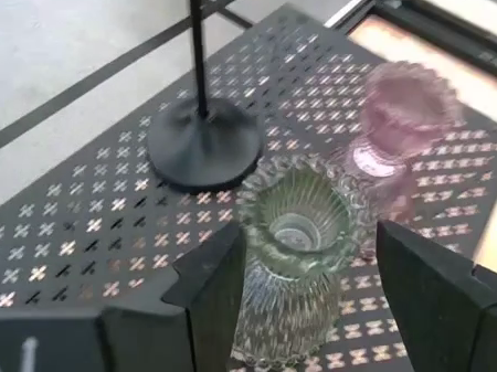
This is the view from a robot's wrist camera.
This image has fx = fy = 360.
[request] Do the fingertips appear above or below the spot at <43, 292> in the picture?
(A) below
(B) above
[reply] B
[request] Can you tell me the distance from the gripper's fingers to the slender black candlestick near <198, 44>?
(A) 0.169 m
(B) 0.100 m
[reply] B
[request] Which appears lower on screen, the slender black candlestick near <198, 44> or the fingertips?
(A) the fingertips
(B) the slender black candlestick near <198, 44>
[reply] A
